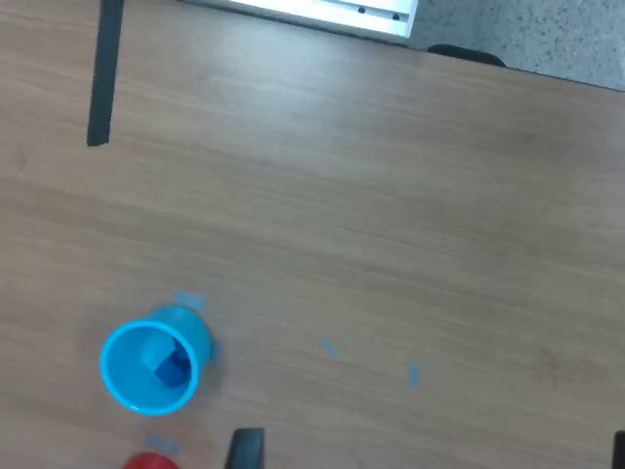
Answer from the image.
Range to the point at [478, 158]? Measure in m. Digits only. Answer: 0.576
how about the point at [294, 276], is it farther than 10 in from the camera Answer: yes
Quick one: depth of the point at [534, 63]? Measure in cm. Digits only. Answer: 118.2
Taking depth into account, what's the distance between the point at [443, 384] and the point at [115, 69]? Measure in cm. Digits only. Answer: 46.5
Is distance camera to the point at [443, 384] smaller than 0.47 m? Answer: no
